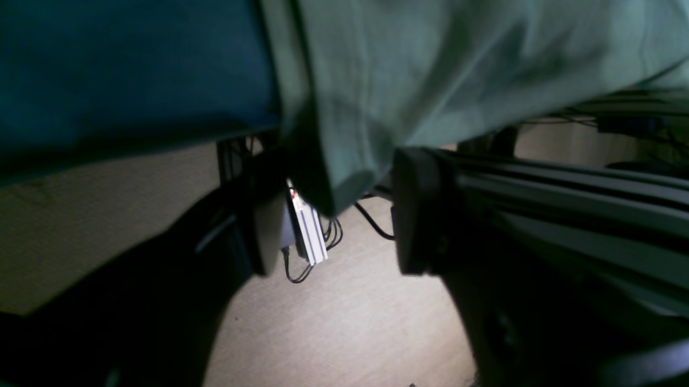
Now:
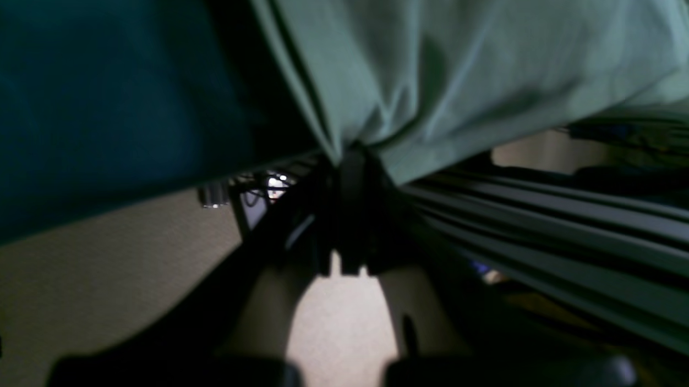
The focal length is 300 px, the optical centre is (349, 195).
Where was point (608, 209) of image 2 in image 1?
[638, 184]
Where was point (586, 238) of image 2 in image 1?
[615, 212]
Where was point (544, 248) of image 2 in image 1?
[570, 224]
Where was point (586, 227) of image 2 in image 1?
[615, 200]
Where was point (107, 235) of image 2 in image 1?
[135, 222]
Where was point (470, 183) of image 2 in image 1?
[496, 164]
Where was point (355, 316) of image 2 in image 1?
[371, 312]
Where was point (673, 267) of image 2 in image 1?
out of view
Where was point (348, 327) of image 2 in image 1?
[364, 322]
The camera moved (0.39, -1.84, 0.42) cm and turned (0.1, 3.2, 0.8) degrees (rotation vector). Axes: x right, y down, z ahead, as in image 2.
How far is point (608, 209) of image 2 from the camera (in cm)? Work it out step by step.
In image 1: (638, 184)
Lens distortion: small
Without the rotation = (638, 184) rotated by (-0.1, -3.2, -0.8) degrees = (607, 181)
Parallax in y = 181 - 209 = -28 px
Pixels from centre = 181 - 195 = -14 px
Depth = (focal length * move down - pixels from centre * move ahead) / parallax = (300 * (-1.84) - (-14) * 0.42) / (-28) = (-552 - (-5.88)) / (-28) = -546.12 / (-28) = 19.5 cm
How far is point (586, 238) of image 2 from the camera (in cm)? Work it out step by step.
In image 1: (615, 212)
Lens distortion: small
Without the rotation = (615, 212) rotated by (-0.1, -3.2, -0.8) degrees = (587, 208)
Parallax in y = 208 - 238 = -30 px
Pixels from centre = 208 - 195 = 13 px
Depth = (focal length * move down - pixels from centre * move ahead) / parallax = (300 * (-1.84) - 13 * 0.42) / (-30) = (-552 - 5.46) / (-30) = -557.46 / (-30) = 18.6 cm
